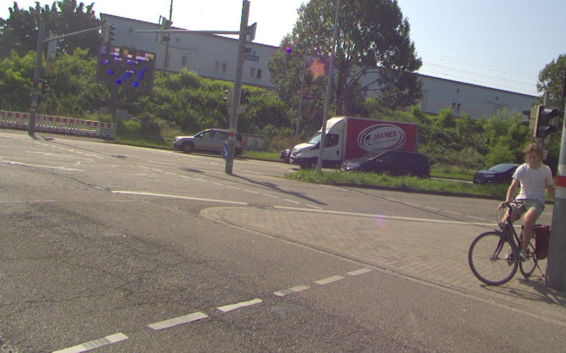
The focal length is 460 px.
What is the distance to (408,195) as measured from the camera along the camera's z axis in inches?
670

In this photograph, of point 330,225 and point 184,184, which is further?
point 184,184

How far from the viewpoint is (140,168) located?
15.6 meters

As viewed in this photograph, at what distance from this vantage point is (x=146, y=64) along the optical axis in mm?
35194

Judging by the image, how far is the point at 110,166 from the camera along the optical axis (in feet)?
49.2

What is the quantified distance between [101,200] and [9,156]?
7.53 m

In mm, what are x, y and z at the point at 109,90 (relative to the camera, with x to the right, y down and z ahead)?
(-13576, -6579, 37454)

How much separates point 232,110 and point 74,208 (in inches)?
1164

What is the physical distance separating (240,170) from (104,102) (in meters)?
20.5

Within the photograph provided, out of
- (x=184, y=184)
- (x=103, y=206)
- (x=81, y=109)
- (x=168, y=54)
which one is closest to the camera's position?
(x=103, y=206)

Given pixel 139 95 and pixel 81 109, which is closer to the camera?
pixel 81 109

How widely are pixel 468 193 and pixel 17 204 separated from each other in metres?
16.8

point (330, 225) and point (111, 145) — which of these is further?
point (111, 145)

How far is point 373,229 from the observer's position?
938cm

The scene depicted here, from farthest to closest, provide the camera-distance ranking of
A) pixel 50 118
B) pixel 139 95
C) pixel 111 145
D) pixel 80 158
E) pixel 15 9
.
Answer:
1. pixel 15 9
2. pixel 139 95
3. pixel 50 118
4. pixel 111 145
5. pixel 80 158

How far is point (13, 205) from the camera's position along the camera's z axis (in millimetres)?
7552

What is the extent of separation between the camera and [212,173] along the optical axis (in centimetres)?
1693

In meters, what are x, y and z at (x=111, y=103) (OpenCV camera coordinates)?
(-12.54, -5.21, 34.98)

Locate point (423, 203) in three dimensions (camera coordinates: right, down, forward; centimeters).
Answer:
(481, 88, 1524)

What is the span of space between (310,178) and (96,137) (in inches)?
755

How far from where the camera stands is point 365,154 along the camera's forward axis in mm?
23652

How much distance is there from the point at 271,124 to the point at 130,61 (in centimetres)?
1203

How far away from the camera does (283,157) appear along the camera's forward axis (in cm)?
2969
